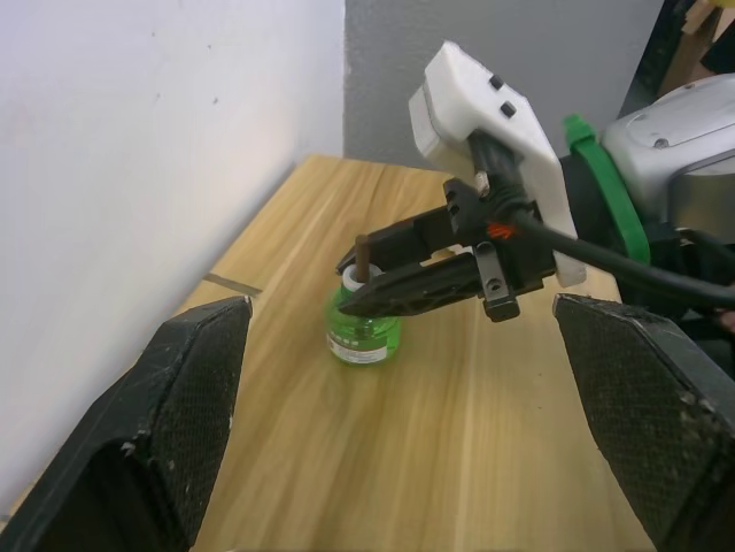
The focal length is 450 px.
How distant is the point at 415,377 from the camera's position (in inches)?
9.77

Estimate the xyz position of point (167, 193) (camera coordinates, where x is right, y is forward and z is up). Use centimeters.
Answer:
(-11.9, 27.3, 4.7)

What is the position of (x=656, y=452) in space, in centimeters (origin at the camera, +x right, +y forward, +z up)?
(4.4, 6.7, -2.7)

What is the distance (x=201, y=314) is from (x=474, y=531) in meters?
0.161

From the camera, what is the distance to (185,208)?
0.290m

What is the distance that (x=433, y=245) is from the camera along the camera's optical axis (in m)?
0.225

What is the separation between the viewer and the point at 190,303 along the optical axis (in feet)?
0.970

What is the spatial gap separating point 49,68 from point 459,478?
0.247m

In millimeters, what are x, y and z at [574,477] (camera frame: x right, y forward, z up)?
(97, 207, -94)

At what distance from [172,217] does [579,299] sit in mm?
248

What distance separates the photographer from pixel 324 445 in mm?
216

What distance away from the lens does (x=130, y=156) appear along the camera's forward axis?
0.784ft

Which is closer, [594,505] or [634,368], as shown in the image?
[634,368]

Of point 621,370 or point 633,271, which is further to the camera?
point 633,271

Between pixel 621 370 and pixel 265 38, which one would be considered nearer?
pixel 621 370

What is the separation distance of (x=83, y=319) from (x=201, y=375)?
0.188 meters

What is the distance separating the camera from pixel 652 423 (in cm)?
6.8

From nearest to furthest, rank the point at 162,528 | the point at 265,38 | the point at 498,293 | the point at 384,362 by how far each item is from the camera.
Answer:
the point at 162,528
the point at 498,293
the point at 384,362
the point at 265,38

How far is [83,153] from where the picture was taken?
0.208 m

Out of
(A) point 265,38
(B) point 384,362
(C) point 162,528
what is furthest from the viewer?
(A) point 265,38

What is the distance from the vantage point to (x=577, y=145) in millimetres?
182

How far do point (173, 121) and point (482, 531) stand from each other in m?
0.269

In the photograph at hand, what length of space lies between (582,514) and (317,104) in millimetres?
456
